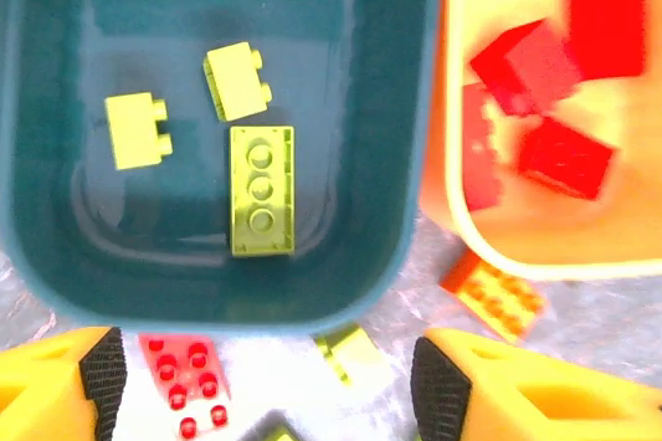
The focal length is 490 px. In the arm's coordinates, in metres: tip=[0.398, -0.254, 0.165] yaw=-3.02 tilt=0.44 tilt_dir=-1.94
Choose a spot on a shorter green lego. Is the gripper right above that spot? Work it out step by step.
Shorter green lego: pixel (347, 348)
Where the gripper would land: (204, 217)
Gap right in the picture ~ 0.067 m
Gap up in the picture ~ -0.065 m
Picture right, in the arm's axes = (cos(yaw), sin(yaw)) = (cos(-3.02), sin(-3.02)) = (-0.993, -0.121)
Picture up, in the arm's axes = (-sin(yaw), cos(yaw)) = (0.121, -0.993)
Move = gap right * picture right + gap up * picture up = 0.067 * (-0.993, -0.121) + (-0.065) * (0.121, -0.993) = (-0.074, 0.056) m
Target = tip + move = (0.398, -0.254) + (-0.074, 0.056) = (0.324, -0.198) m
Distance to move = sqrt((-0.074)**2 + 0.056**2) = 0.093 m
Lined up (within 0.02 m)? 0.093 >= 0.02, so no
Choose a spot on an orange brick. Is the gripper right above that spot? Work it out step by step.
Orange brick: pixel (498, 298)
Where the gripper would land: (204, 217)
Gap right in the picture ~ 0.159 m
Gap up in the picture ~ -0.051 m
Picture right, in the arm's axes = (cos(yaw), sin(yaw)) = (cos(-3.02), sin(-3.02)) = (-0.993, -0.121)
Picture up, in the arm's axes = (-sin(yaw), cos(yaw)) = (0.121, -0.993)
Move = gap right * picture right + gap up * picture up = 0.159 * (-0.993, -0.121) + (-0.051) * (0.121, -0.993) = (-0.164, 0.031) m
Target = tip + move = (0.398, -0.254) + (-0.164, 0.031) = (0.234, -0.223) m
Distance to move = sqrt((-0.164)**2 + 0.031**2) = 0.167 m
Lined up (within 0.02 m)? 0.167 >= 0.02, so no
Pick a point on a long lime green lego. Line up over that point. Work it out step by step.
Long lime green lego: pixel (261, 150)
Where the gripper would land: (204, 217)
Gap right in the picture ~ 0.029 m
Gap up in the picture ~ 0.034 m
Picture right, in the arm's axes = (cos(yaw), sin(yaw)) = (cos(-3.02), sin(-3.02)) = (-0.993, -0.121)
Picture up, in the arm's axes = (-sin(yaw), cos(yaw)) = (0.121, -0.993)
Move = gap right * picture right + gap up * picture up = 0.029 * (-0.993, -0.121) + 0.034 * (0.121, -0.993) = (-0.025, -0.037) m
Target = tip + move = (0.398, -0.254) + (-0.025, -0.037) = (0.373, -0.291) m
Distance to move = sqrt((-0.025)**2 + (-0.037)**2) = 0.045 m
Lined up to begin with (within 0.02 m)? 0.045 >= 0.02, so no
